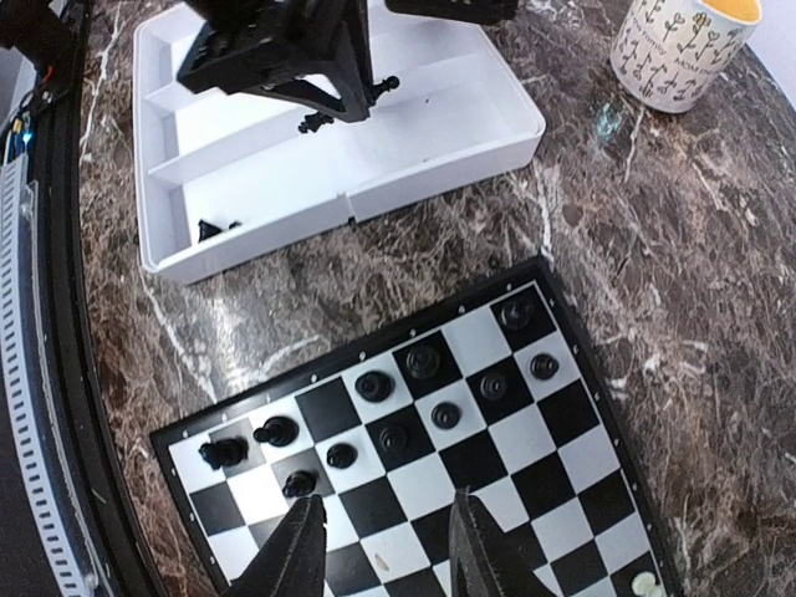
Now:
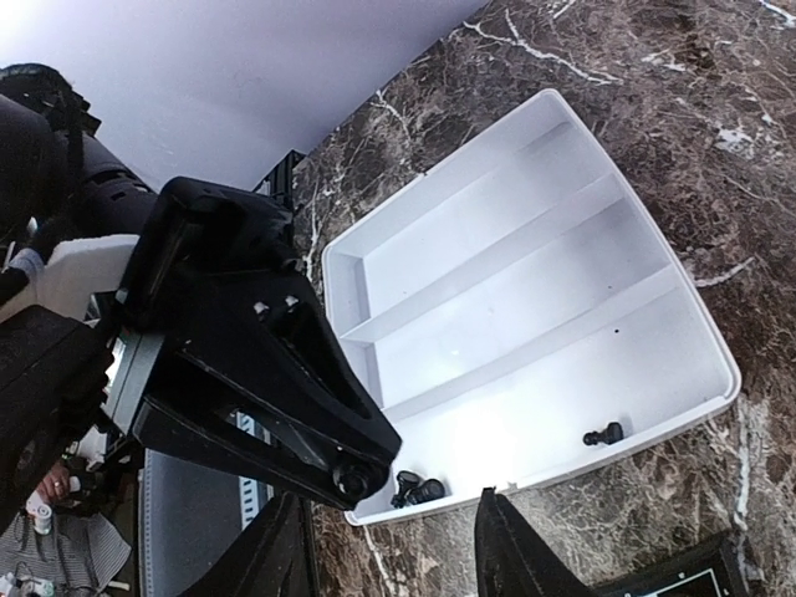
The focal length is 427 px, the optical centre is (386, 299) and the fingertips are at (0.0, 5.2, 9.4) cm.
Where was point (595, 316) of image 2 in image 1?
[409, 82]
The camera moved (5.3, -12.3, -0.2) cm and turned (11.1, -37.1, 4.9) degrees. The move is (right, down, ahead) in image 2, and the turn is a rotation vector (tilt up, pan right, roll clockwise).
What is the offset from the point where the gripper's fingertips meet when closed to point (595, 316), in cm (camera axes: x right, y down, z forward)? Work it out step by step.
Match in image 1: (409, 82)
Lens distortion: too large to triangulate
Estimated depth ≈ 23.8 cm
Right of the camera ≈ 12.7 cm
Down from the camera ≈ 1.0 cm
From the fingertips = (right, down, depth) − fingertips = (12.7, 1.0, 23.8) − (0.0, 5.2, 9.4) = (12.7, -4.2, 14.4) cm
If I closed now, would that point be between the fingertips? no
